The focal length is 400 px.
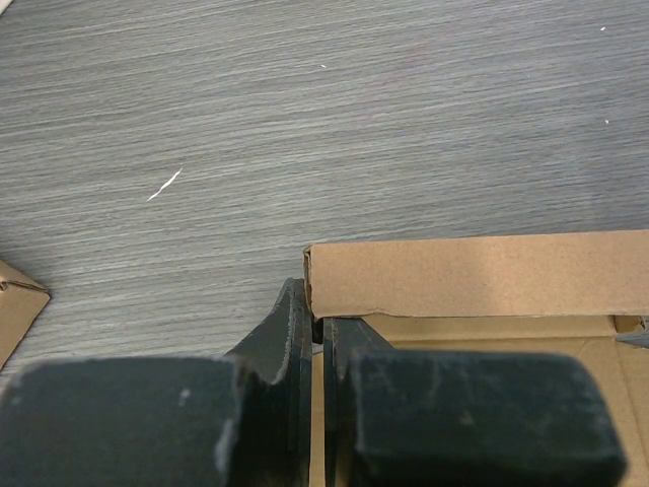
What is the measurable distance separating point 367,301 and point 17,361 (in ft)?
0.632

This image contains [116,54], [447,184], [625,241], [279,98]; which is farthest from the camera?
[116,54]

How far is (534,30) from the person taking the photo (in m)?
0.220

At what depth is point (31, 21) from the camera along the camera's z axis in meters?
0.264

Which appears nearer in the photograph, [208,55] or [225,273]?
[225,273]

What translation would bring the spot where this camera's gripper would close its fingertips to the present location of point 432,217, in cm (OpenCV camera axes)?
(5.6, -3.2, 4.9)

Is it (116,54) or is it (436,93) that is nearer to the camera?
(436,93)

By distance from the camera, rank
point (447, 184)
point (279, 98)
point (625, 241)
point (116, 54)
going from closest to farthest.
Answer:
point (625, 241) → point (447, 184) → point (279, 98) → point (116, 54)

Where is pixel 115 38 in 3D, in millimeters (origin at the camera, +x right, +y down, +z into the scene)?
(-135, -133, 252)

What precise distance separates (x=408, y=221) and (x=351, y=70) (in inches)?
3.77

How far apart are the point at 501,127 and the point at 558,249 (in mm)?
107

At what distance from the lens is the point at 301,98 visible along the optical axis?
0.225m

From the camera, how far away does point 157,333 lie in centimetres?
19.8

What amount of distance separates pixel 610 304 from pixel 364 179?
0.123 m

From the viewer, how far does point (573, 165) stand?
0.646 ft

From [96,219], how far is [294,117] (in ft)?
0.405

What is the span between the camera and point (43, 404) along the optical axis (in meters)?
0.031

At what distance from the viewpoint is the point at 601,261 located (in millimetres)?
120

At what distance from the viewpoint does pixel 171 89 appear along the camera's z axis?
23.6cm

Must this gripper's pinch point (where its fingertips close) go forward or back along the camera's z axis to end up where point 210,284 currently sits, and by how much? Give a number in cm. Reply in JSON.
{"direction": "forward", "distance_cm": 5.2}

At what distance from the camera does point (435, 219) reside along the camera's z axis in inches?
7.78

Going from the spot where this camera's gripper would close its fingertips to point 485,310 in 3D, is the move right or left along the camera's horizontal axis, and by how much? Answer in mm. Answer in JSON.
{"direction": "right", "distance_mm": 51}

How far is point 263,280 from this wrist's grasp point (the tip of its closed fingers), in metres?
0.057

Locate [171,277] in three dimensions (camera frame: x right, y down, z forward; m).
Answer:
(-0.079, 0.016, 0.205)

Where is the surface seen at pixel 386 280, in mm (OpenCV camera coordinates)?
(19, 11, 124)
